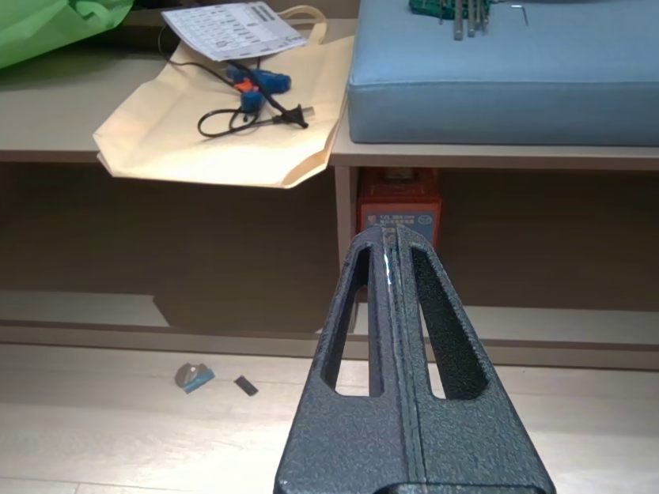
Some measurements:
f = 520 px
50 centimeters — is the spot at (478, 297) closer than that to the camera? No
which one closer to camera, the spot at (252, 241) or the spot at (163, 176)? The spot at (163, 176)
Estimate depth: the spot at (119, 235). 108.5 centimeters
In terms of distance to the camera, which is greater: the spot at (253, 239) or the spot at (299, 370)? The spot at (253, 239)
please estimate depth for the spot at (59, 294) 97.4 centimeters
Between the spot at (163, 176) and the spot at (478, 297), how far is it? 57.6 centimeters
